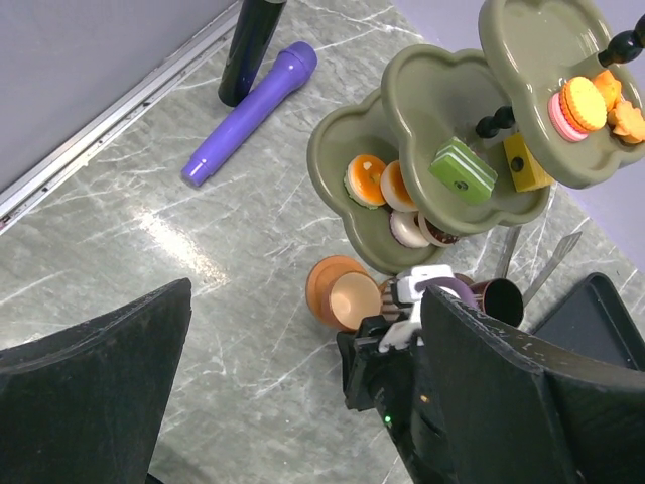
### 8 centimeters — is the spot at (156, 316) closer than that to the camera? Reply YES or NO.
NO.

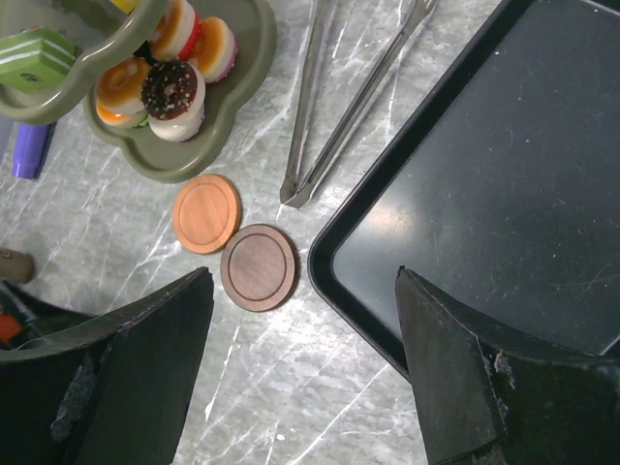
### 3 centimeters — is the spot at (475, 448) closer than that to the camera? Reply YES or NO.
NO.

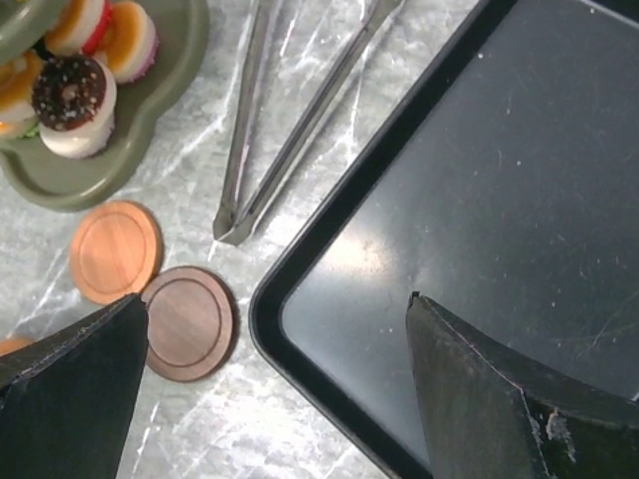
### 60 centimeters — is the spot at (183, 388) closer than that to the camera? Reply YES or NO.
YES.

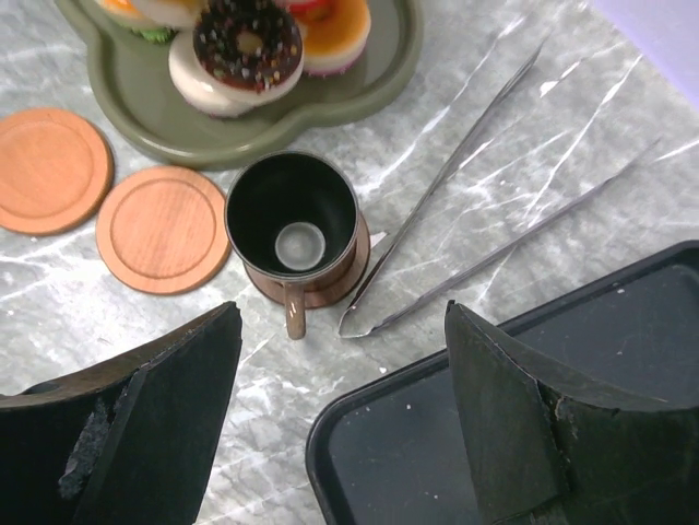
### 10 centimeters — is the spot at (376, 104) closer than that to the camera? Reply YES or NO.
NO.

